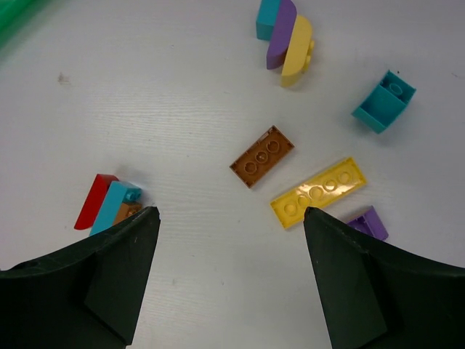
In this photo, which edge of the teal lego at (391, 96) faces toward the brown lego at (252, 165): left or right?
left

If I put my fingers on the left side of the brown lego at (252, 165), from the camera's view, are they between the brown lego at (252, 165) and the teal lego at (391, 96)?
no

